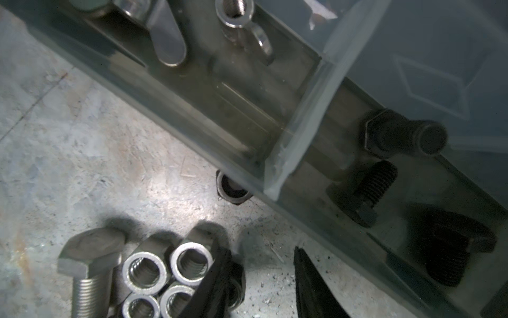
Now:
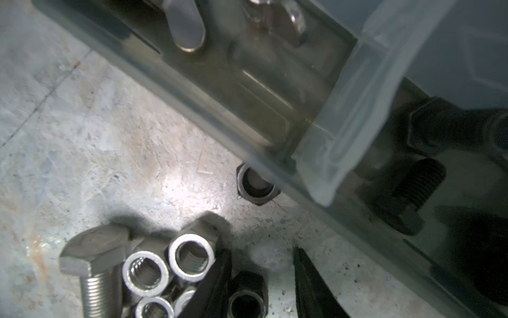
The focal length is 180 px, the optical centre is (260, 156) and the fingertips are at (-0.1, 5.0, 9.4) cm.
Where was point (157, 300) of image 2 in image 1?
[145, 296]
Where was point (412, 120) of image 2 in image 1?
[368, 128]
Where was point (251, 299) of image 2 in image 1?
[231, 286]
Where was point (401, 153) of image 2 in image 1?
[363, 156]
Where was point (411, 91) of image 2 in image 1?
[368, 103]
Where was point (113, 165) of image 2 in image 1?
[100, 170]
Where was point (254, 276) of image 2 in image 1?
[237, 268]
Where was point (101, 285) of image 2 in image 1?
[94, 286]
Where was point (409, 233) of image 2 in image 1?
[367, 226]
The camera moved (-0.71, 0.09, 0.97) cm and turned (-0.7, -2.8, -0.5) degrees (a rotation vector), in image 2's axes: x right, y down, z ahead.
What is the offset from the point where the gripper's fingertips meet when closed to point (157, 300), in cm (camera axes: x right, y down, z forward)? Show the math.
In image 1: (145, 296)
Lens distortion: small
Without the rotation = (145, 296) rotated by (0.7, 2.8, 0.5) degrees = (157, 288)
Shift in y = 288 - 300 = -12 px
Pixels from centre = 288 - 156 = 132 px
Depth = (focal length × move down - pixels from centre × move ahead) / shift = (180 × 0.09 - 132 × 0.97) / (-12) = (16.2 - 128.04) / (-12) = -111.84 / (-12) = 9.3 cm
Right of the camera ≈ -5.4 cm
Down from the camera ≈ 7.0 cm
From the fingertips = (right, down, depth) - fingertips = (-5.4, 7.0, 9.3) - (-0.1, 5.0, 9.4) = (-5.3, 2.0, -0.1) cm
Between the fingers? no
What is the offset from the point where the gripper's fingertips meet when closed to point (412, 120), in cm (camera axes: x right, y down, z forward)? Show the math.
In image 1: (368, 128)
Lens distortion: small
Without the rotation = (368, 128) rotated by (0.7, 2.8, 0.5) degrees = (381, 126)
Shift in x = 381 - 412 = -31 px
Pixels from centre = 381 - 260 = 121 px
Depth = (focal length × move right - pixels from centre × move ahead) / shift = (180 × (-0.71) - 121 × 0.97) / (-31) = (-127.8 - 117.37) / (-31) = -245.17 / (-31) = 7.9 cm
Right of the camera ≈ 6.7 cm
Down from the camera ≈ -1.4 cm
From the fingertips = (right, down, depth) - fingertips = (6.7, -1.4, 7.9) - (-0.1, 5.0, 9.4) = (6.8, -6.4, -1.5) cm
Between the fingers? no
